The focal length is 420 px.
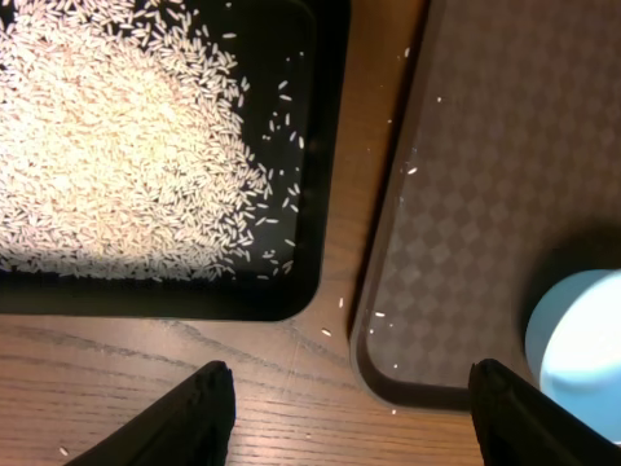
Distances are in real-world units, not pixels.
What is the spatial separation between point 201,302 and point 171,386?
0.206ft

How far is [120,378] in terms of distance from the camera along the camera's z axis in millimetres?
258

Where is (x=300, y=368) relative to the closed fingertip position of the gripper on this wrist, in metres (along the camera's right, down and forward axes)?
(-0.014, 0.054, 0.180)

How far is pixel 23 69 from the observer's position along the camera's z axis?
0.733ft

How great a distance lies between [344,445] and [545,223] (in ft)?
0.691

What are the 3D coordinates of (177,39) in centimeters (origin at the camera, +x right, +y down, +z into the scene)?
(-7.1, -10.4, 23.2)

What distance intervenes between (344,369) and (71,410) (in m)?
0.164

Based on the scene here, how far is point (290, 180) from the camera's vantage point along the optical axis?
0.829ft

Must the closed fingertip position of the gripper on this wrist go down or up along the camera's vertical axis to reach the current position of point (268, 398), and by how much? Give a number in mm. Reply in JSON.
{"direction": "down", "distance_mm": 73}

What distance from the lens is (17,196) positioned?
23.2 centimetres

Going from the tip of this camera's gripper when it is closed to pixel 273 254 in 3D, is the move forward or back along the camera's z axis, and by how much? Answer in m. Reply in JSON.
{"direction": "forward", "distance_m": 0.163}

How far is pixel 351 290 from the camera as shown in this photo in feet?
0.892

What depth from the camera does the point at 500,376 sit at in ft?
0.260

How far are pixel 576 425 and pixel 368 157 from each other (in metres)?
0.214

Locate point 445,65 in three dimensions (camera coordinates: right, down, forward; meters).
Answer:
(0.085, -0.105, 0.256)

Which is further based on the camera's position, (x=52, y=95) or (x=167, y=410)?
(x=52, y=95)

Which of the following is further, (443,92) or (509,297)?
(509,297)

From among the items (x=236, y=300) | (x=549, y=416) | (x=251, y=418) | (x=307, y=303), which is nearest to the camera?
(x=549, y=416)

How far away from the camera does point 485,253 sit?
0.281 meters

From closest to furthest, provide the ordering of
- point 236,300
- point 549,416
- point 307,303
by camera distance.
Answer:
point 549,416, point 307,303, point 236,300

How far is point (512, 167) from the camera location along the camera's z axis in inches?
10.79

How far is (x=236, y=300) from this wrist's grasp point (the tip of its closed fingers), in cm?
16.2

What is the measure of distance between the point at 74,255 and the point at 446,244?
22.3 centimetres

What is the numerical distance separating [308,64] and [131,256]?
0.149 metres

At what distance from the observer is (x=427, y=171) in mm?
265

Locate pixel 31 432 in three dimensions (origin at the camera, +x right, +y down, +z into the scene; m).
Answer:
(-0.160, 0.115, 0.255)

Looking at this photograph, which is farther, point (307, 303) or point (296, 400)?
point (296, 400)
